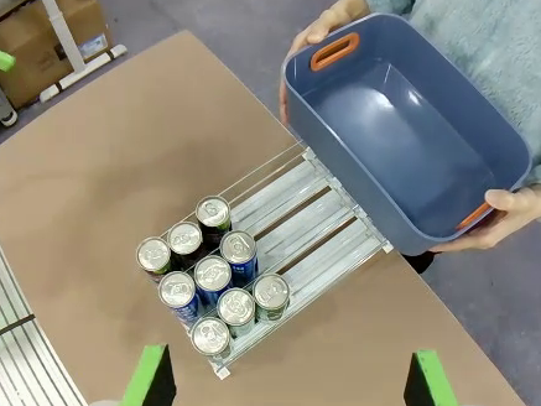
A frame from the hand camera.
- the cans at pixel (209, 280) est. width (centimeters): 5.0
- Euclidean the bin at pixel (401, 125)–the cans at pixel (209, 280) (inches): 13.9
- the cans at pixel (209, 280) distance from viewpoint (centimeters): 60.8
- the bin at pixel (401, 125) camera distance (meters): 0.625
